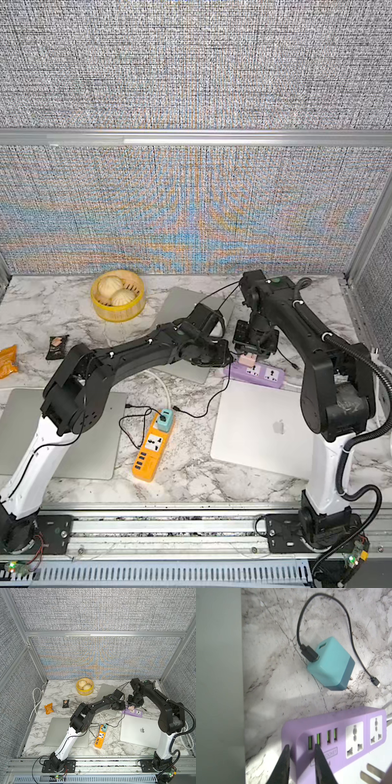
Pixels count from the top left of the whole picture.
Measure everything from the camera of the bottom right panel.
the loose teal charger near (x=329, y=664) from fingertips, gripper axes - 2.9 cm right, 5.9 cm up, 4.0 cm forward
